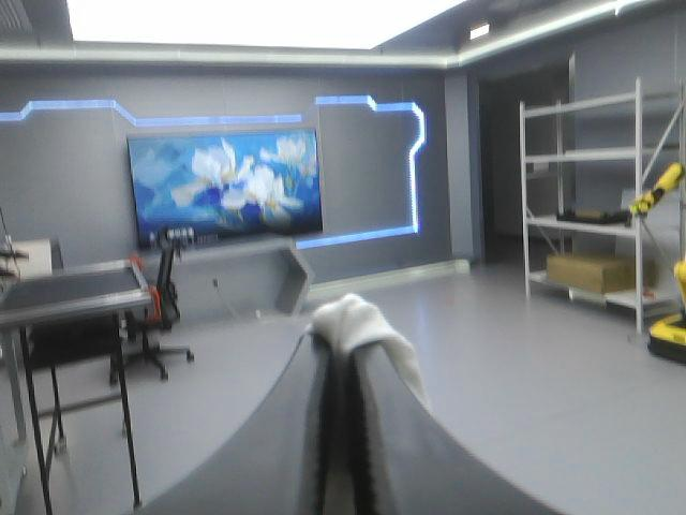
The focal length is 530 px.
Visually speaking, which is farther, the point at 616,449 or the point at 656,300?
the point at 656,300

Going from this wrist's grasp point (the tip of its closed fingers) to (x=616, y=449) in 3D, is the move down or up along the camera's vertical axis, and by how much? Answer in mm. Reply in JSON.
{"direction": "down", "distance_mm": 894}

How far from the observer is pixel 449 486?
0.209 feet

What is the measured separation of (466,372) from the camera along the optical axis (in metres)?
3.097

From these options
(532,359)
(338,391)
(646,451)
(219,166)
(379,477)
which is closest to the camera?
(379,477)

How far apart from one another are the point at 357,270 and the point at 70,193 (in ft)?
7.750

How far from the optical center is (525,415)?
8.525 feet

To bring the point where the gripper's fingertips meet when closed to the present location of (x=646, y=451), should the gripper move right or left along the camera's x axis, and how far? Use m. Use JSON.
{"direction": "right", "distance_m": 1.285}

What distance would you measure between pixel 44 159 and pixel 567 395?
3.569 meters

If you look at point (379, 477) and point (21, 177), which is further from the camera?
point (21, 177)

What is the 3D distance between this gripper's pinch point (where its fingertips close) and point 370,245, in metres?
4.664

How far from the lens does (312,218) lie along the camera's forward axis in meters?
4.481

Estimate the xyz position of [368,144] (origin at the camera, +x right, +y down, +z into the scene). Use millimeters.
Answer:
(262, -769, 4683)

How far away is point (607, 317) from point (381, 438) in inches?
165.79

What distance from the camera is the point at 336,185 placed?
4.580m

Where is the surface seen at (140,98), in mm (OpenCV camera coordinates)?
(-1433, -965, 3871)

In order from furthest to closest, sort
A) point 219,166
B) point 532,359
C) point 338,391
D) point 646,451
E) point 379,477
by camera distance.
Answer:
point 219,166
point 532,359
point 646,451
point 338,391
point 379,477

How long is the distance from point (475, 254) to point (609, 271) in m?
1.446

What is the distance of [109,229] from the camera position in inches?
152.24

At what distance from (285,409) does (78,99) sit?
13.617ft

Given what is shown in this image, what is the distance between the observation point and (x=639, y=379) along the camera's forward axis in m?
2.859

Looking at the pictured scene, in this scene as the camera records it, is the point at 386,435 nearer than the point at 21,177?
Yes

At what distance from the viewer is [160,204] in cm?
394.9

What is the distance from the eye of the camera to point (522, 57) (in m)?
4.587

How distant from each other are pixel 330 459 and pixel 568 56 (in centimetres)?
481.3

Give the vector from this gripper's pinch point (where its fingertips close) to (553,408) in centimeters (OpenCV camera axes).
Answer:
(106.1, 84.5, 252.4)

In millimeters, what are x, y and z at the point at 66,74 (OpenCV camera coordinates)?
(-1861, -1075, 3672)
